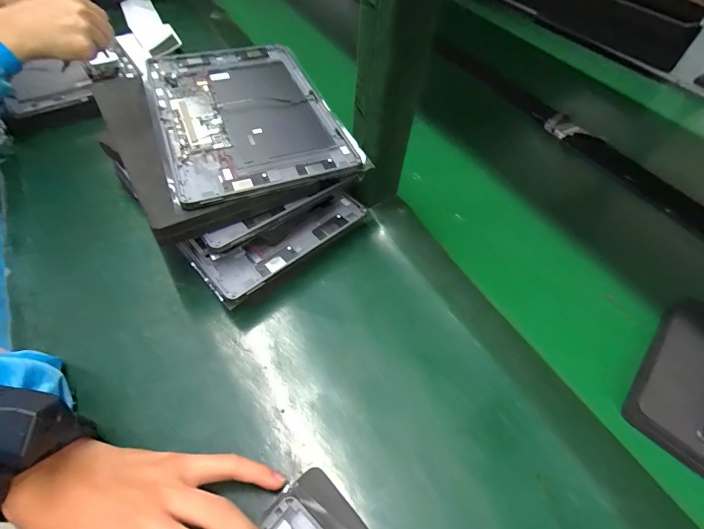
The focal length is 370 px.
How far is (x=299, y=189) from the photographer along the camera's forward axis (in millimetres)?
342

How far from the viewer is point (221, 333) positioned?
333 mm

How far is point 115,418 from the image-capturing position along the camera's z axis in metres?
0.305

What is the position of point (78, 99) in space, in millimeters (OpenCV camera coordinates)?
(-351, -212, 476)

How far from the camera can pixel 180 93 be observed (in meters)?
0.402

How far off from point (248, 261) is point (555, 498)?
307 millimetres

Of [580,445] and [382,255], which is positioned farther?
[382,255]

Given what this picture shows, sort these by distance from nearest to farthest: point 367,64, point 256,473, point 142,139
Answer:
point 256,473
point 367,64
point 142,139

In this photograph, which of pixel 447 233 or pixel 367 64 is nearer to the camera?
pixel 367 64

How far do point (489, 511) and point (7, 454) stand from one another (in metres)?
0.295

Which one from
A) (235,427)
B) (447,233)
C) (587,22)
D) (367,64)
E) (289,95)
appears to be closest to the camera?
(235,427)

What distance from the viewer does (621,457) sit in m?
0.297

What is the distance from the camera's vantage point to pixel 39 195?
1.605 feet

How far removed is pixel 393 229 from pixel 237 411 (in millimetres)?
231

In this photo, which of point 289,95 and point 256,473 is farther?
point 289,95

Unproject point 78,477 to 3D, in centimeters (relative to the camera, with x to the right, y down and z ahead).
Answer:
(-16.5, 12.8, 22.3)

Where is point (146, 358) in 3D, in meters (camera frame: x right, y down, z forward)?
(-0.181, 0.082, 0.327)

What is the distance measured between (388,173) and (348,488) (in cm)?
29.1

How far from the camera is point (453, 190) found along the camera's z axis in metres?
0.501

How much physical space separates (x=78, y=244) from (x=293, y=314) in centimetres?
26.5

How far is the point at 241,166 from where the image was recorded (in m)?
0.341

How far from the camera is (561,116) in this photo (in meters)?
0.547

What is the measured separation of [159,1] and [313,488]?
88.9cm
